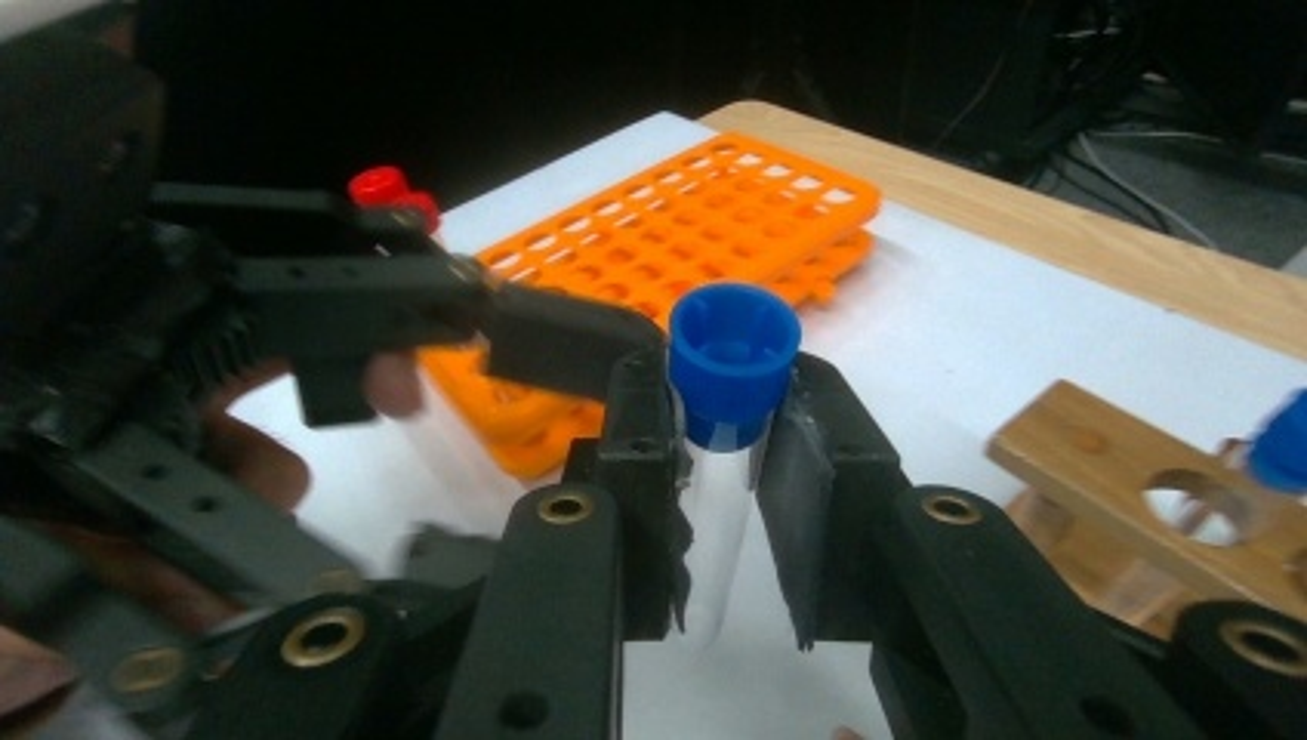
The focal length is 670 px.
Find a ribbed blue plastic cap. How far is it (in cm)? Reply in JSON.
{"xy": [738, 331], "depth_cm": 7.8}
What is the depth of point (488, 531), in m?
0.286
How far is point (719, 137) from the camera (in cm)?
42.2
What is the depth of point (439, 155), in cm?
107.9
